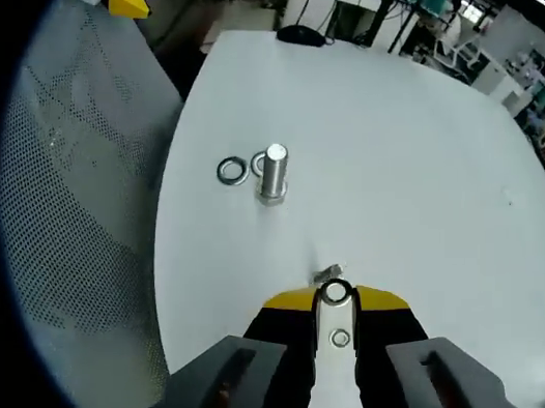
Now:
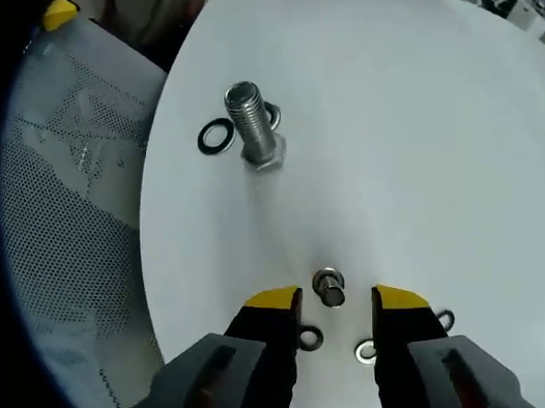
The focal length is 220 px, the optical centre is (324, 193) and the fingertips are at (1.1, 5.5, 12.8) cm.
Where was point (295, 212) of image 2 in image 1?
[292, 237]
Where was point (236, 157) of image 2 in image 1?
[248, 191]
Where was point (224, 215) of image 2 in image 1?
[237, 234]
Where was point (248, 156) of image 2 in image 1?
[262, 192]
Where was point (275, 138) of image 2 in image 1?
[283, 181]
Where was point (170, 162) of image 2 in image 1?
[189, 184]
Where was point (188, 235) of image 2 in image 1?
[203, 247]
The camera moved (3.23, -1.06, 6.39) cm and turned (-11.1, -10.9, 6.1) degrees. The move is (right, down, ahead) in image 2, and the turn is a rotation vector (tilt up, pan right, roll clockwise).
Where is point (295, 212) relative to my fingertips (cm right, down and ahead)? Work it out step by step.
Same point in image 1: (292, 237)
Lens distortion: small
Corrected for the turn = (292, 237) rotated by (11.1, 10.9, -6.1) degrees = (337, 194)
Shift in x = 337 - 295 = 42 px
Pixels from centre = 337 - 324 = 13 px
Depth = (focal length × move right - pixels from centre × move ahead) / shift = (220 × 3.23 - 13 × 6.39) / 42 = (710.6 - 83.07) / 42 = 627.53 / 42 = 14.9 cm
Right of the camera = (x - centre x) × depth / focal length = (295 - 324) × 14.9 / 220 = -2.0 cm
Down from the camera = (y - centre y) × depth / focal length = (212 - 193) × 14.9 / 220 = 1.3 cm
From the fingertips = (right, down, depth) - fingertips = (-2.0, 1.3, 14.9) - (1.1, 5.5, 12.8) = (-3.1, -4.2, 2.1) cm
If I closed now, would that point be between the fingertips? no
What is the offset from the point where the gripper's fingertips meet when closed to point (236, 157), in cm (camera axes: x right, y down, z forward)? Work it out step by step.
Same point in image 1: (248, 191)
Lens distortion: small
Corrected for the turn = (248, 191) rotated by (11.1, 10.9, -6.1) degrees = (290, 155)
Shift in x = 290 - 236 = 54 px
Pixels from centre = 290 - 324 = -34 px
Depth = (focal length × move right - pixels from centre × move ahead) / shift = (220 × 3.23 - (-34) × 6.39) / 54 = (710.6 - (-217.26)) / 54 = 927.86 / 54 = 17.2 cm
Right of the camera ≈ -7.4 cm
Down from the camera ≈ -2.9 cm
From the fingertips = (right, down, depth) - fingertips = (-7.4, -2.9, 17.2) - (1.1, 5.5, 12.8) = (-8.5, -8.4, 4.4) cm
If I closed now, would that point be between the fingertips? no
